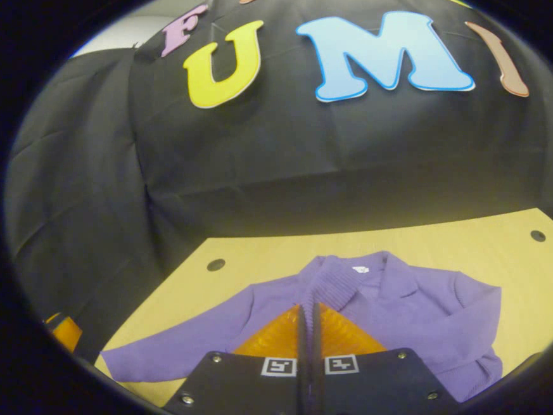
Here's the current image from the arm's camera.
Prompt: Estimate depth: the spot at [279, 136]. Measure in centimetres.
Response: 46.2 cm or so.

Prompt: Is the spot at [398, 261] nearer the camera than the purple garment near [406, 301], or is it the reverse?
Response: The nearer one is the purple garment near [406, 301].

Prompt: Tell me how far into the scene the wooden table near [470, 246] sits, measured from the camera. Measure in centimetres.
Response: The wooden table near [470, 246] sits about 26.9 cm away.

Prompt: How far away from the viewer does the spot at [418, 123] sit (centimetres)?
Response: Roughly 30.9 cm from the viewpoint.

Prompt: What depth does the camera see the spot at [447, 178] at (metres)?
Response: About 0.329 m from the camera.

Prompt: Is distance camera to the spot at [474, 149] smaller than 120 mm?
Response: No

